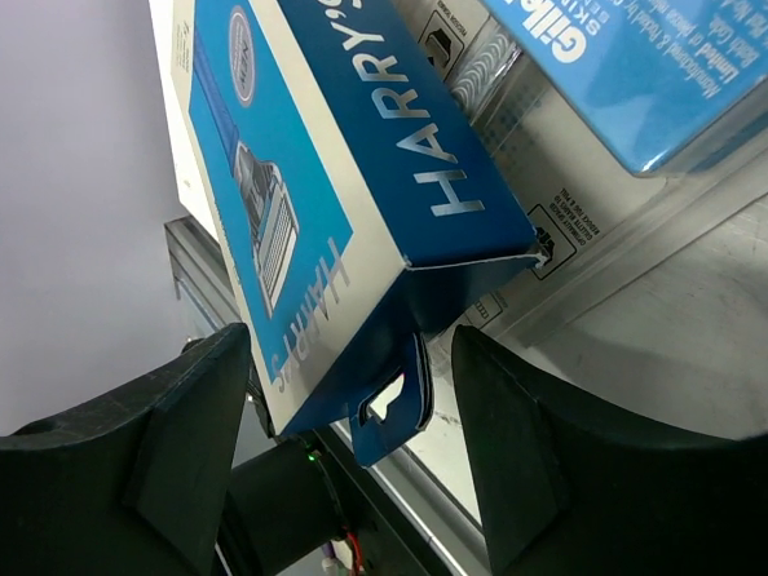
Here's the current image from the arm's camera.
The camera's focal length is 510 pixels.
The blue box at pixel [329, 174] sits 2.2 inches from the gripper's fingertips.
